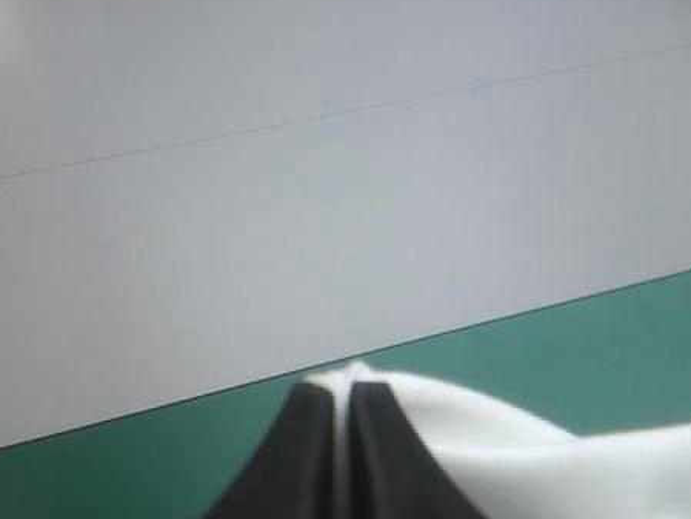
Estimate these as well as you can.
> Please determine how far apart point (450, 362) and point (548, 375) are.
a: 0.03 meters b: 0.05 meters c: 0.12 meters d: 0.08 meters
d
> From where the camera stands, is point (274, 472) or point (148, 478) closer?
a: point (148, 478) b: point (274, 472)
b
> How much more remote from the camera is point (564, 347) than point (190, 510)?
a: 0.06 meters b: 0.11 meters
b
> From this vantage point, how far off is point (662, 416)?
a: 0.59 meters b: 0.86 meters c: 1.26 meters
a
